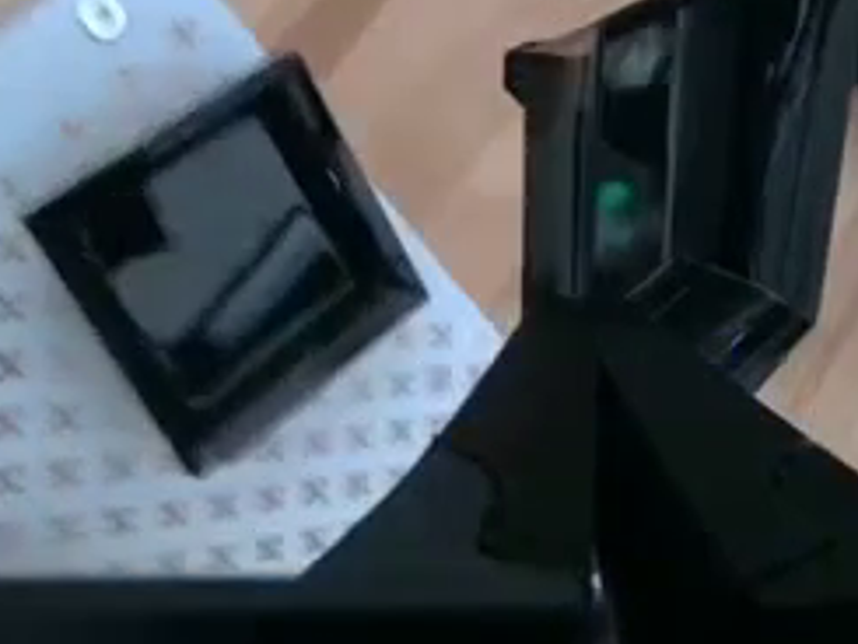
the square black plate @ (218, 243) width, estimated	6.1 cm
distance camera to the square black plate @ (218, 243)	22.8 cm
